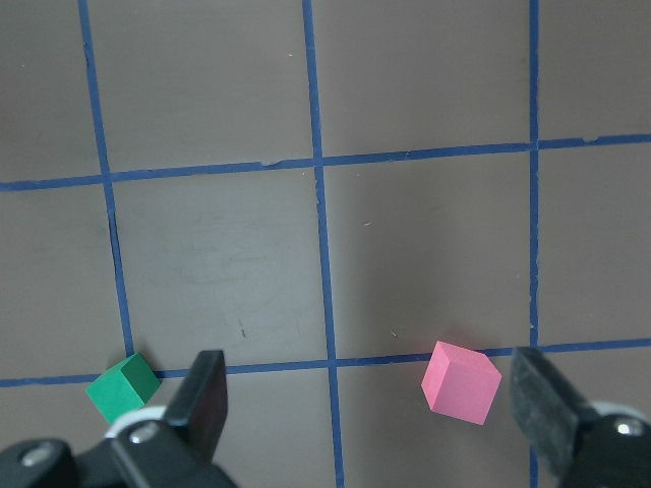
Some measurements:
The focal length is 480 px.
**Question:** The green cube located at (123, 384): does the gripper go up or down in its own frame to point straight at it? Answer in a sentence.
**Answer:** It's down in the gripper's frame.

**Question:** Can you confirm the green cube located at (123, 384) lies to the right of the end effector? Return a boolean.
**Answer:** false

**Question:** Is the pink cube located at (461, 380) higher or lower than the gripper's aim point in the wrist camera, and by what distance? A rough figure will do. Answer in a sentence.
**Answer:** I'd say 17 cm down.

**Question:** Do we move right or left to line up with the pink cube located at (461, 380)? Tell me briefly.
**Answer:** right

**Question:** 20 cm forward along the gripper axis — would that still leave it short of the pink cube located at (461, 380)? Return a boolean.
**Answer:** true

